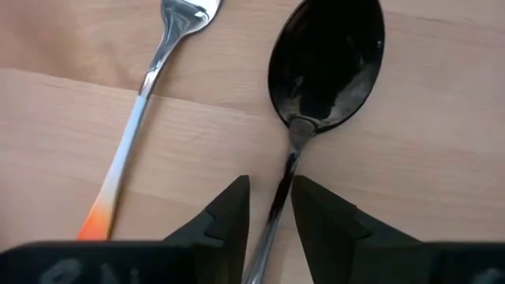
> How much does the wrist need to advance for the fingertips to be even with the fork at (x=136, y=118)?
0.009 metres along the approach axis.
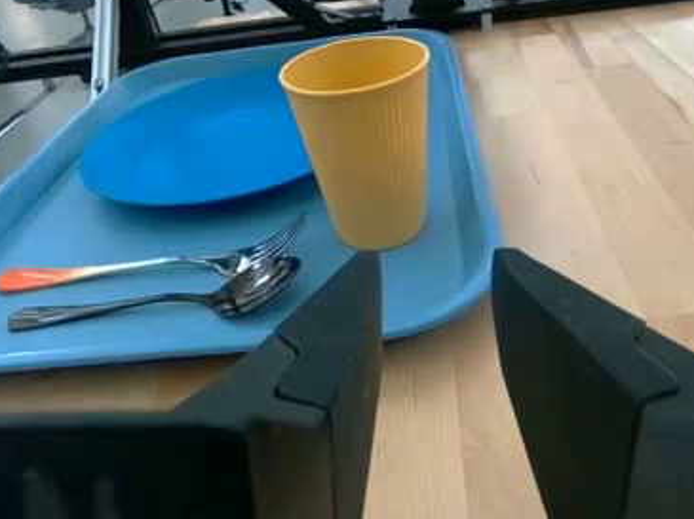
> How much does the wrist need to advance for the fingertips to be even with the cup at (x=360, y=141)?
0.207 metres along the approach axis.
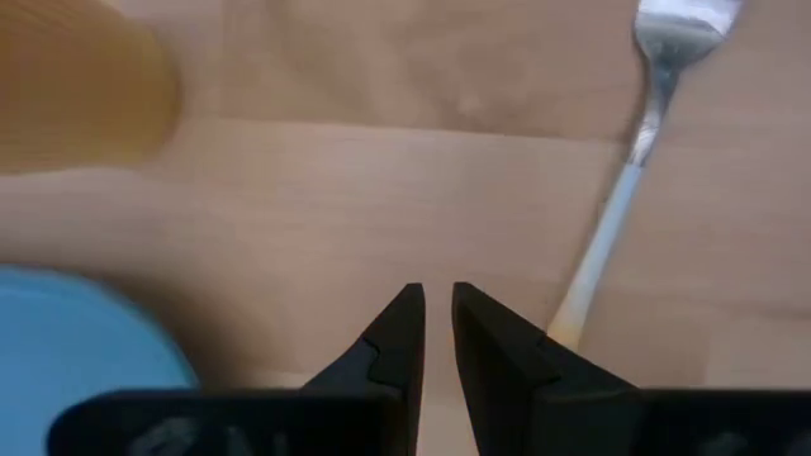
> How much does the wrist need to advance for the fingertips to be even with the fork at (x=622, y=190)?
0.027 metres along the approach axis.
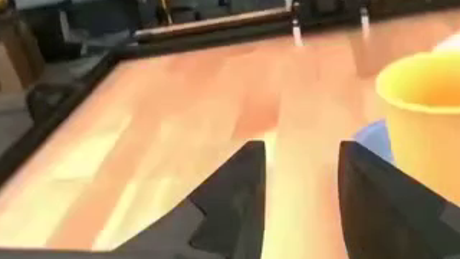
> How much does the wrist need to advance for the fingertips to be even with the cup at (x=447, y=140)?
0.149 metres along the approach axis.
